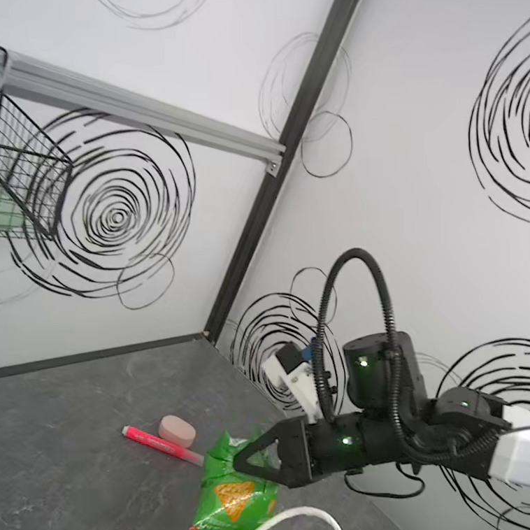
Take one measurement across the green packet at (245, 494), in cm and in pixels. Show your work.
True size ~ 8.7 cm
Edges: (201, 484), (276, 501)
Apparent size = sqrt((276 - 201)**2 + (501 - 484)**2) = 77 px
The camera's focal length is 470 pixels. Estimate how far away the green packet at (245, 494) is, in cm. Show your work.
Depth = focal length * true size / apparent size = 470 * 8.7 / 77 = 53.1 cm
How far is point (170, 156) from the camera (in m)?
0.782
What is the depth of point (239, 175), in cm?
92.1
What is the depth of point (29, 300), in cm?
73.4
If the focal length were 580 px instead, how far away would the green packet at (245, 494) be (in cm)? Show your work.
Depth = focal length * true size / apparent size = 580 * 8.7 / 77 = 65.5 cm
